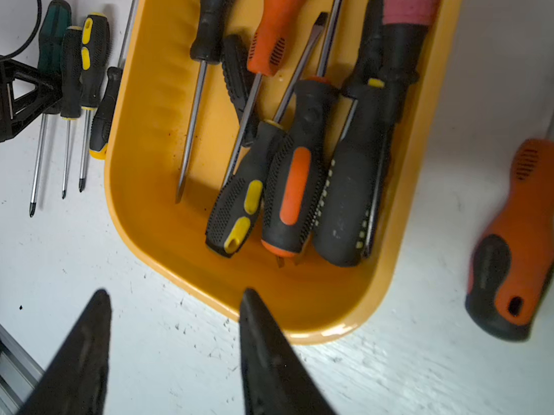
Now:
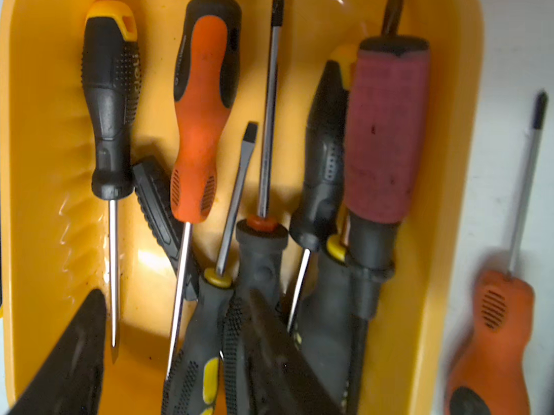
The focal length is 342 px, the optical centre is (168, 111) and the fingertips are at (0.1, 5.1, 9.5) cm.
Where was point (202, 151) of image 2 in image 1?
[280, 15]
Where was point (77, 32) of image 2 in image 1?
out of view
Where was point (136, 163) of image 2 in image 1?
[226, 38]
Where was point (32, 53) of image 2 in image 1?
out of view
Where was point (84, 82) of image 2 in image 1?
out of view
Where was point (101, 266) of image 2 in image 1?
[181, 127]
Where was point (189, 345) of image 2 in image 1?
[241, 169]
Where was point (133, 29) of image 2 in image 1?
out of view
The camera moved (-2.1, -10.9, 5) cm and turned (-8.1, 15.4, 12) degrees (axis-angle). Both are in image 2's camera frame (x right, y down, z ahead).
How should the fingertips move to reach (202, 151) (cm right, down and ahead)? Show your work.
Match in image 1: (280, 15)
Lens distortion: small
Without the rotation = (280, 15) rotated by (8.1, -15.4, -12) degrees = (161, -46)
Disparity in y = -46 - 151 = -197 px
Pixels from centre = -46 - 111 = -157 px
Depth = (focal length · move down - pixels from centre · move ahead) / disparity = (342 · (-10.9) - (-157) · 5) / (-197) = (-3727.8 - (-785)) / (-197) = -2942.8 / (-197) = 14.9 cm
Right of the camera = (x - centre x) · depth / focal length = (202 - 168) · 14.9 / 342 = 1.5 cm
Down from the camera = (y - centre y) · depth / focal length = (151 - 111) · 14.9 / 342 = 1.7 cm
Offset = (right, down, depth) - fingertips = (1.5, 1.7, 14.9) - (0.1, 5.1, 9.5) = (1.4, -3.4, 5.4) cm
Between the fingers? no
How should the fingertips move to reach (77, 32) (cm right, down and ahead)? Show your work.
Match in image 1: out of view, so can't triangulate
Depth by eye ≈ 17.1 cm
Right of the camera ≈ -4.5 cm
Down from the camera ≈ -3.7 cm
Offset = (right, down, depth) - fingertips = (-4.5, -3.7, 17.1) - (0.1, 5.1, 9.5) = (-4.6, -8.8, 7.6) cm
Between the fingers? no
